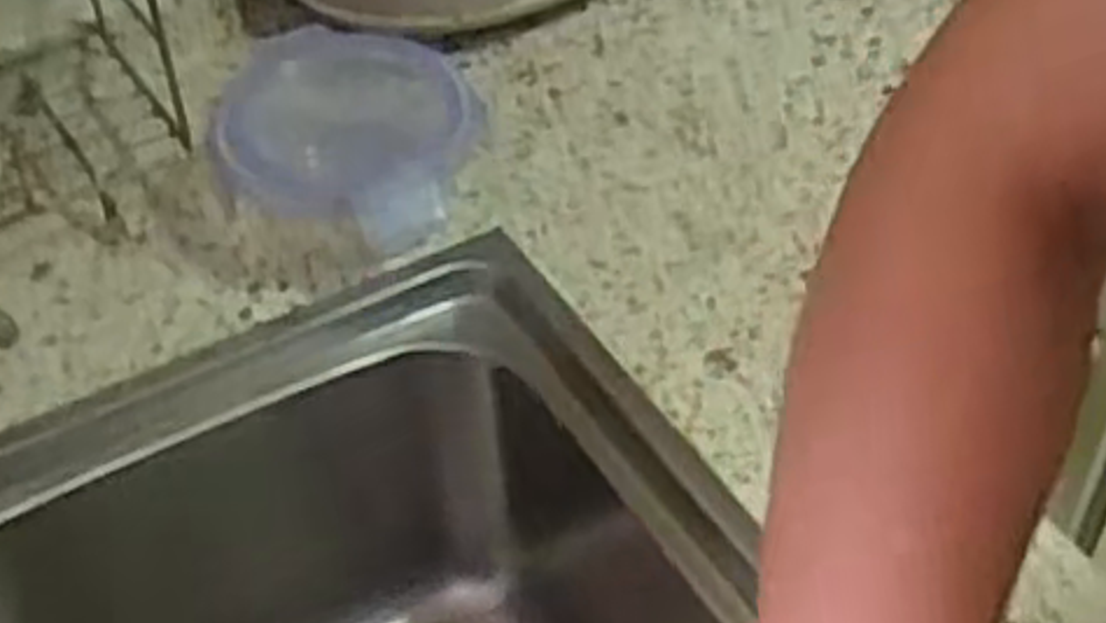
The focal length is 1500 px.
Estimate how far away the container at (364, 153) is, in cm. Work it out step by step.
Edge pixels: (208, 135), (483, 135)
True size ≈ 13.8 cm
Apparent size = 483 − 208 = 275 px
Depth = focal length × true size ÷ apparent size = 1500 × 13.8 ÷ 275 = 75.3 cm
